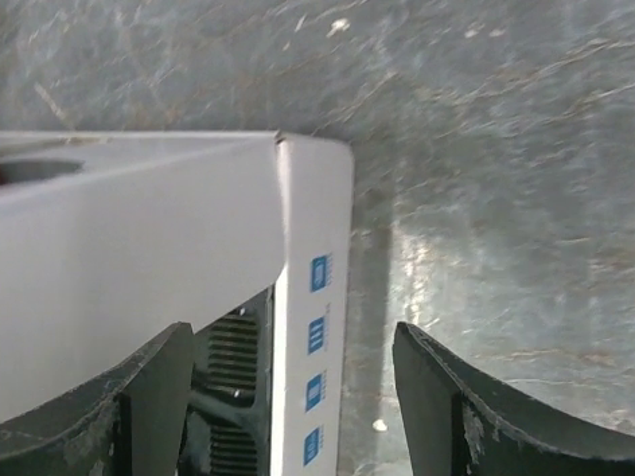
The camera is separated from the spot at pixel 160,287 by 0.161 metres.
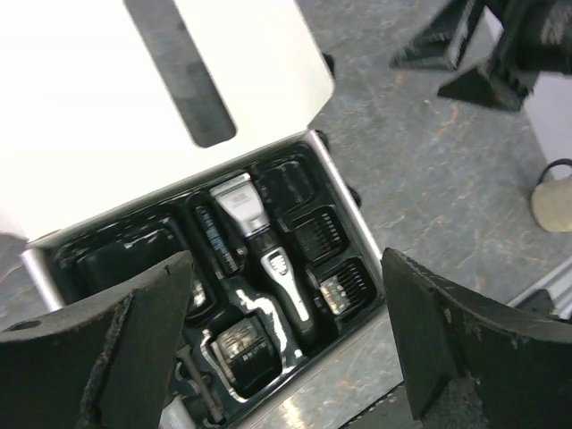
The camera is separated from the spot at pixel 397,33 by 0.535 metres.
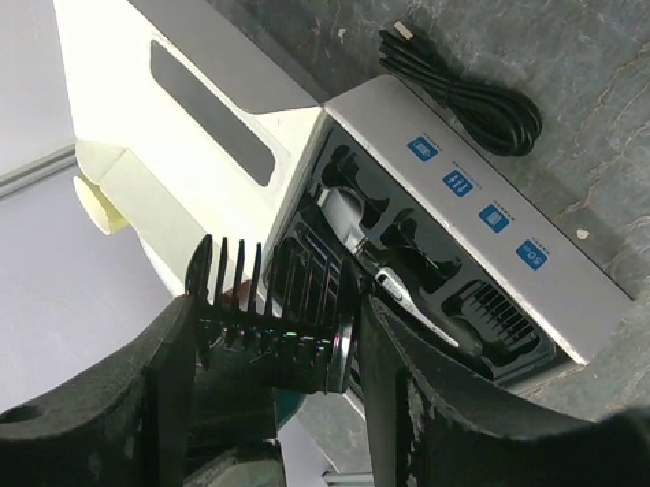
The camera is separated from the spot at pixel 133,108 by 0.515 metres.
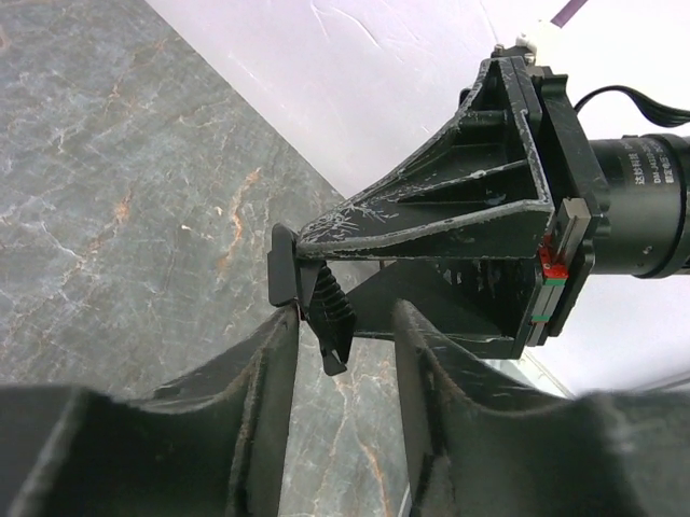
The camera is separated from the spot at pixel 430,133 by 0.555 metres.
